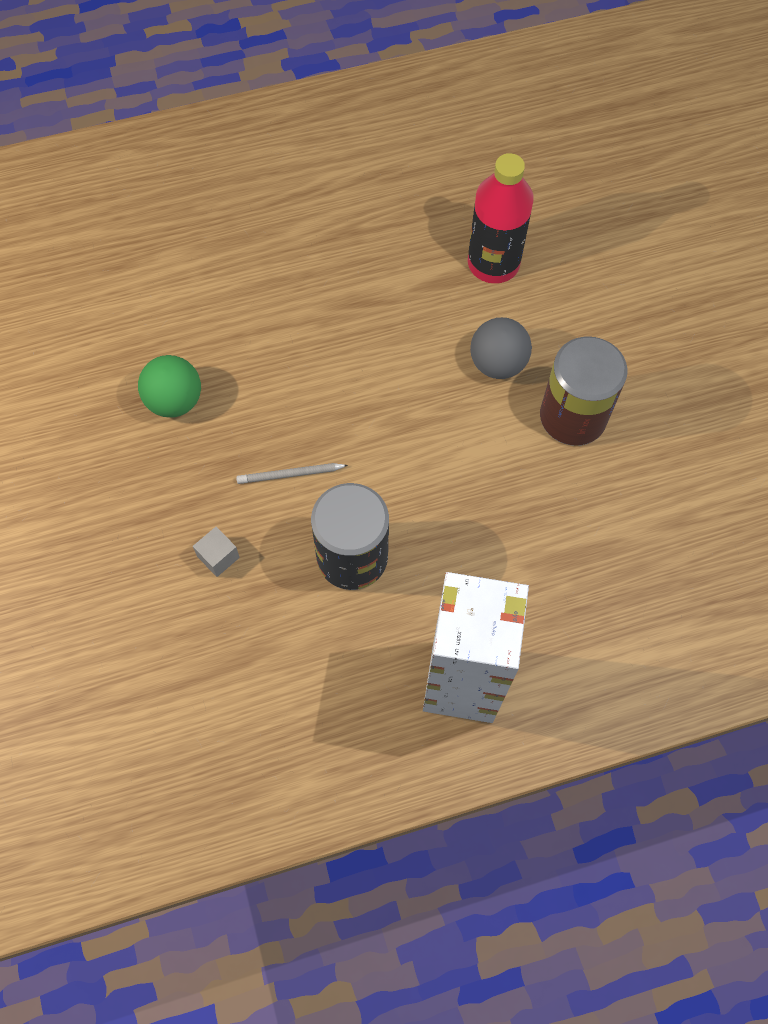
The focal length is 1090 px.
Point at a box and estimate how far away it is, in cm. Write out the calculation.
Pixel: (475, 646)
Opposite edges: (434, 641), (519, 655)
Apparent size = √((519 - 434)² + (655 - 641)²) = 86 px
True size ≈ 6.9 cm
Depth = focal length · true size / apparent size = 1090 · 6.9 / 86 = 87.5 cm
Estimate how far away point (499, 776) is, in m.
1.046
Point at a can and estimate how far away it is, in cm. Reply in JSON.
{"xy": [582, 390], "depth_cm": 108.3}
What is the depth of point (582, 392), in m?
1.082
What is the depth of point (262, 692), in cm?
107.5
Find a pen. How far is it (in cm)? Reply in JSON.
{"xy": [289, 473], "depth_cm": 115.8}
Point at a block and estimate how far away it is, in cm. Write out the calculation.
Pixel: (216, 551)
Opposite edges: (204, 537), (229, 566)
Apparent size = √((229 - 204)² + (566 - 537)²) = 38 px
True size ≈ 4.0 cm
Depth = focal length · true size / apparent size = 1090 · 4.0 / 38 = 114.7 cm
